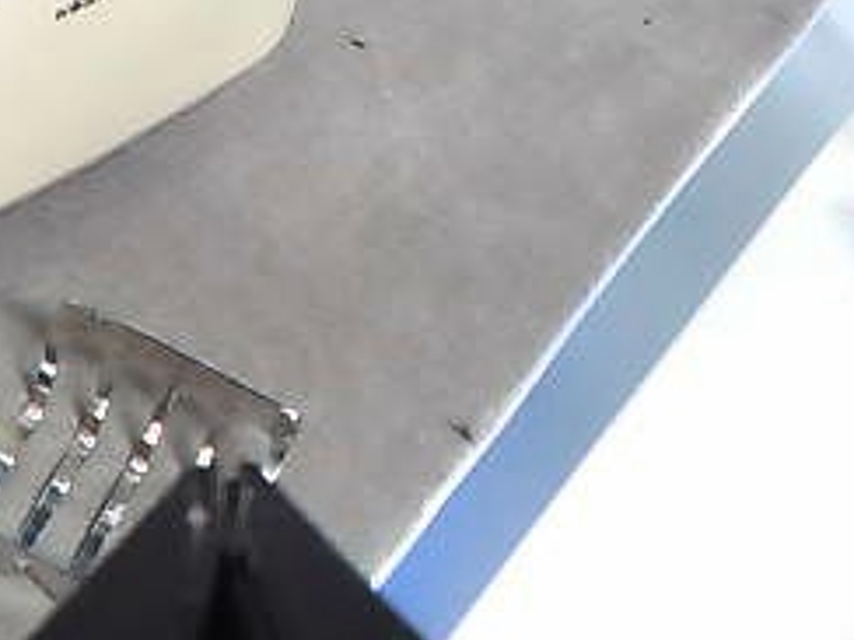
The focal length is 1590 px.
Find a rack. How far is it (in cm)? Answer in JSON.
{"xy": [106, 456], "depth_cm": 51.2}
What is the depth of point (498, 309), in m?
0.564
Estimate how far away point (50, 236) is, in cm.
54.9
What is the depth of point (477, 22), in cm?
62.8
